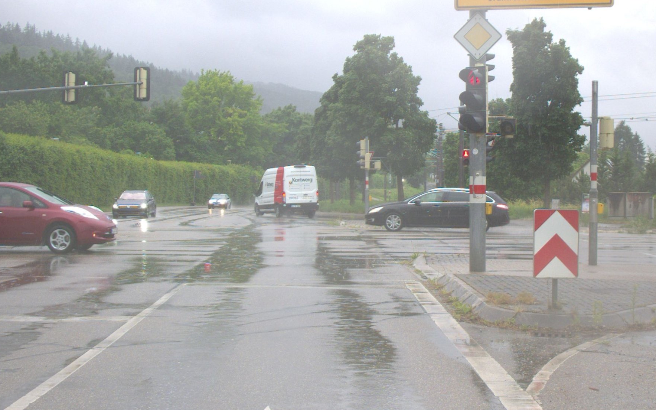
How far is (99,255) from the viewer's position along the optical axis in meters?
25.5

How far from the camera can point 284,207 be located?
67.3 metres

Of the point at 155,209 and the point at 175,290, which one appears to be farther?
the point at 155,209

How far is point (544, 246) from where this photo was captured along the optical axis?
14.0 metres

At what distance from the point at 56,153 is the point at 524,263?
2223 inches

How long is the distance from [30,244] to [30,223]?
1.55 feet

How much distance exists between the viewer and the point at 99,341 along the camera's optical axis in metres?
12.1

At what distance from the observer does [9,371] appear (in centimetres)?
998

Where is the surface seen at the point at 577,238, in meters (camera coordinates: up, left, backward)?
(-0.36, -2.74, -13.93)

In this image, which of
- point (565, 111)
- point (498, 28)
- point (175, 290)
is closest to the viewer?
point (175, 290)

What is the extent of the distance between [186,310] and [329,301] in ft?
7.01

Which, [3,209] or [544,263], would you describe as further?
[3,209]

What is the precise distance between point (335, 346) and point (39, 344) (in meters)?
2.74

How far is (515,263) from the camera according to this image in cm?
1399

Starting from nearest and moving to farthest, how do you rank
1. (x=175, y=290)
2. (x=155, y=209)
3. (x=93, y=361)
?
(x=93, y=361)
(x=175, y=290)
(x=155, y=209)

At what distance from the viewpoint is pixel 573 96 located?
58.9m

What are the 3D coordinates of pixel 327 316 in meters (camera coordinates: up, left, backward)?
(-1.25, 0.00, -14.42)

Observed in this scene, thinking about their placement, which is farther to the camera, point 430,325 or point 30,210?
point 30,210

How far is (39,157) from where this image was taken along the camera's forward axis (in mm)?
66347

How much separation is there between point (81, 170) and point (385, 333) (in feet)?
204

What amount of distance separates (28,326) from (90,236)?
46.8 ft

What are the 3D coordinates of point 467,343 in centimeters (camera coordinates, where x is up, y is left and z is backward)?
(-151, -153, -1394)

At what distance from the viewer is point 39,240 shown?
27.3m
